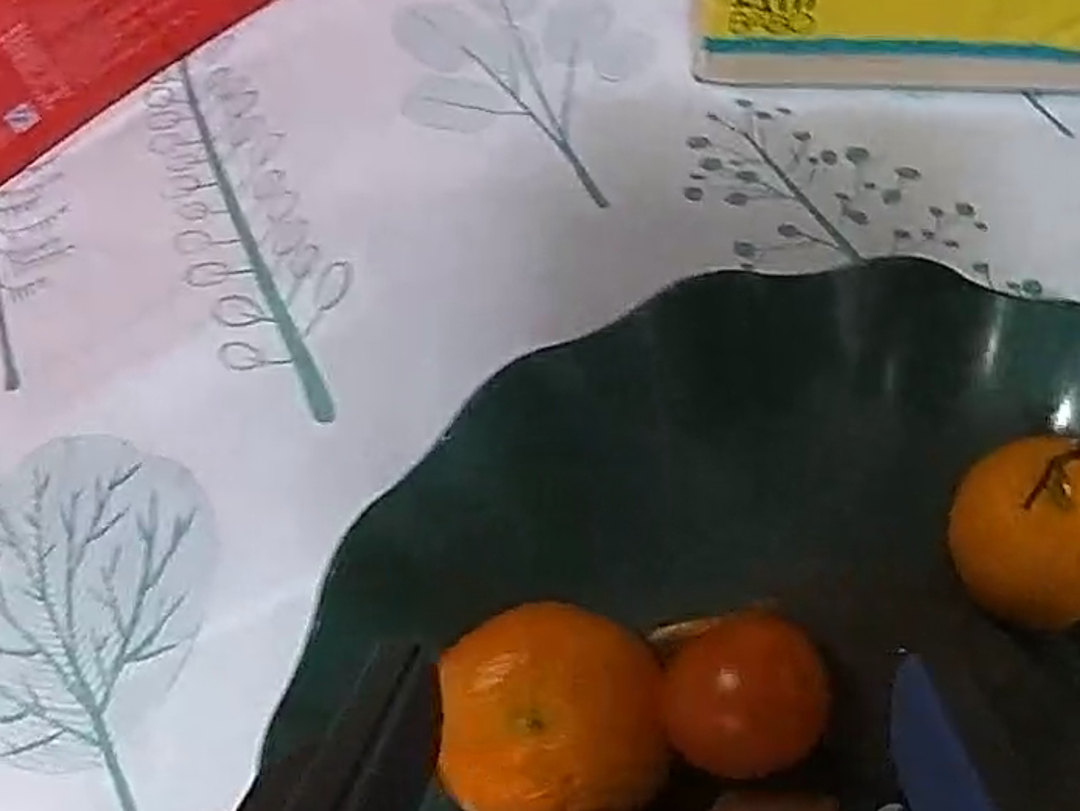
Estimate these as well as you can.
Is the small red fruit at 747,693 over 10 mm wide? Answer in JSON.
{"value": true}

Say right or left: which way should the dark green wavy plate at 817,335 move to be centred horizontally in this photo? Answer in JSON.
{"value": "left"}

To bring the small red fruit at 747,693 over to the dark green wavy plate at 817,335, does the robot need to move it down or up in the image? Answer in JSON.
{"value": "up"}

